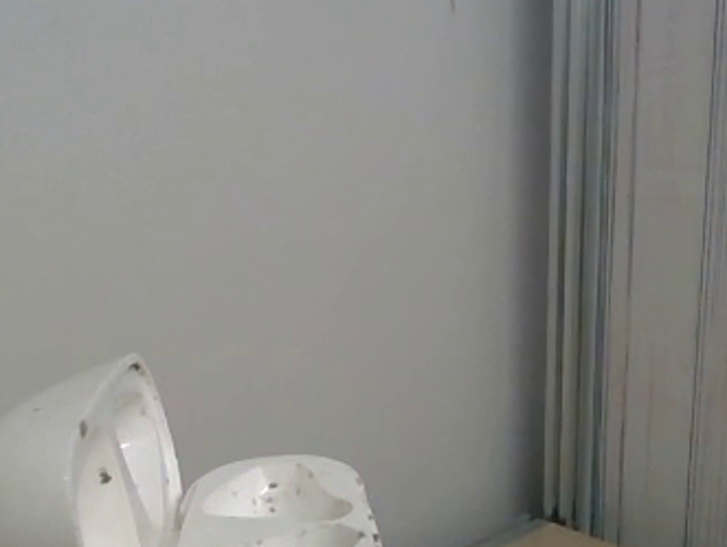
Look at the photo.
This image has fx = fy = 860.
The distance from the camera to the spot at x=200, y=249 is 70 cm.
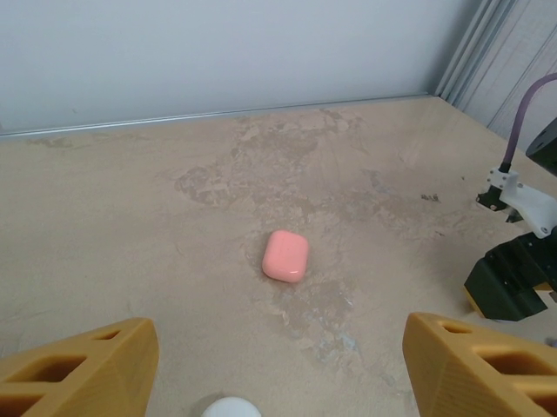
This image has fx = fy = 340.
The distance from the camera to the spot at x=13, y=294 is 29 cm.
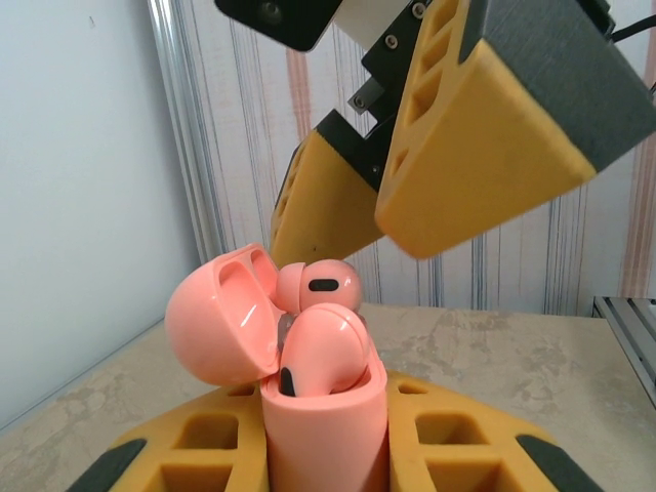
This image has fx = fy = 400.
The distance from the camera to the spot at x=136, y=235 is 78 cm.
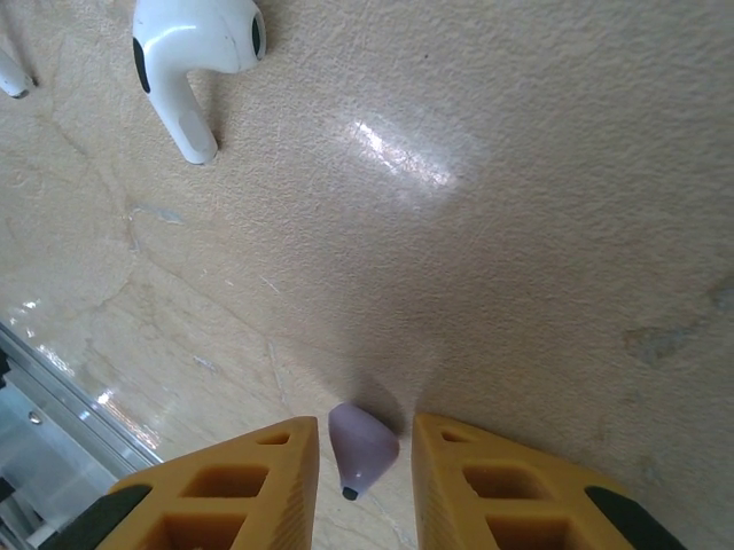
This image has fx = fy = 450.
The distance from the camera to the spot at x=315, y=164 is 7 cm.
